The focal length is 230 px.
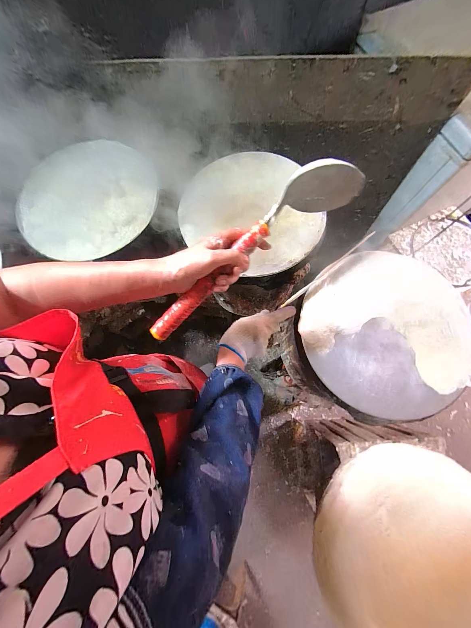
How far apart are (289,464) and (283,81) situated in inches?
61.39

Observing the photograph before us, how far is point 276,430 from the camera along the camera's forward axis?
124.8cm

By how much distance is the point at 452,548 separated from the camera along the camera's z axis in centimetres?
43.2

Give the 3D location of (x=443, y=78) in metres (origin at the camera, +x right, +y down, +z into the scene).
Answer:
(0.596, -0.671, 0.655)

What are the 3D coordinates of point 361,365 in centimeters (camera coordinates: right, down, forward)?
(26.9, 11.1, 48.0)

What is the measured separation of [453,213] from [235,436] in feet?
4.87

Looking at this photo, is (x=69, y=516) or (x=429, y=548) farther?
(x=429, y=548)

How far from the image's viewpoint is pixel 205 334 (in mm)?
1427

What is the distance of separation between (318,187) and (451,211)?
4.200ft

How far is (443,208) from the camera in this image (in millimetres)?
1132

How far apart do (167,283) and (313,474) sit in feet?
4.25

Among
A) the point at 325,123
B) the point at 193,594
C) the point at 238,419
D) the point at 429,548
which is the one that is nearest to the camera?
the point at 193,594

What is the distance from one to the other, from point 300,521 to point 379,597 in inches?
32.73

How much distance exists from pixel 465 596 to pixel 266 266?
761mm

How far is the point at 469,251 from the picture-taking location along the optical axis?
1.09 metres

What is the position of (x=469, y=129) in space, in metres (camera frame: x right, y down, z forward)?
(0.751, -0.587, 0.727)

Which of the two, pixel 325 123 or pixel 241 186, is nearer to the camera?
pixel 241 186

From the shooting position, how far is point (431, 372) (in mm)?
481

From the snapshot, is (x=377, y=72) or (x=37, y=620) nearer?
(x=37, y=620)

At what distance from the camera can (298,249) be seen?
0.59m

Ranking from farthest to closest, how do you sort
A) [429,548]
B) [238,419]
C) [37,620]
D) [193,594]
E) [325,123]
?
[325,123]
[429,548]
[238,419]
[193,594]
[37,620]

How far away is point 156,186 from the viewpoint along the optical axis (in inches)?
25.75

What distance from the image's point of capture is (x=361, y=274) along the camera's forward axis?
0.55m
